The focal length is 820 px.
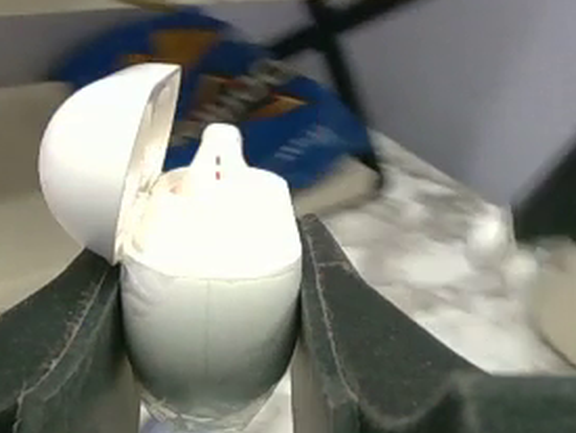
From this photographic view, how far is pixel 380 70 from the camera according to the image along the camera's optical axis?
92.3 centimetres

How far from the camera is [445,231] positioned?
2.490 ft

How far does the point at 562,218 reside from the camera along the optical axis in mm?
275

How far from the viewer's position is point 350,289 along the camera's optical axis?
10.6 cm

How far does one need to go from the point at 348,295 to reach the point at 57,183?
1.53 inches

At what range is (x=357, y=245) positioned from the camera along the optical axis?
70.1cm

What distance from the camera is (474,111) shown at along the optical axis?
2.822ft

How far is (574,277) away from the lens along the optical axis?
617mm

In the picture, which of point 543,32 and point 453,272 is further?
point 543,32

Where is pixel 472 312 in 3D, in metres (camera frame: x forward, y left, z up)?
(0.665, -0.145, -0.075)

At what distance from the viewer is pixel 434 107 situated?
0.890m

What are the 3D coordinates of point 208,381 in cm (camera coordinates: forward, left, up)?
(10.3, 1.0, -2.0)

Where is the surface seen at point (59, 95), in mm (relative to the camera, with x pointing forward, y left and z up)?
(727, 207, 110)

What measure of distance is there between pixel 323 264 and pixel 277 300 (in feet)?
0.045

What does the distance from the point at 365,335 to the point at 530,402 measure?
5.6 centimetres

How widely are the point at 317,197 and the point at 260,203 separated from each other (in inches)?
22.60

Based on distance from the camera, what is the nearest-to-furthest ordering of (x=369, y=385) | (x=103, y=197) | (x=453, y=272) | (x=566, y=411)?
(x=566, y=411) → (x=369, y=385) → (x=103, y=197) → (x=453, y=272)

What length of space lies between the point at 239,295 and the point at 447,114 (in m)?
0.812

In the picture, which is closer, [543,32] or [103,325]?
[103,325]

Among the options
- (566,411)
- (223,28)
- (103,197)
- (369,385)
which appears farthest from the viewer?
(223,28)

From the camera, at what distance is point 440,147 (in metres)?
0.897

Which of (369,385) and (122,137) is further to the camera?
(122,137)

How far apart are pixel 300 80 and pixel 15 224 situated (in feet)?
0.871
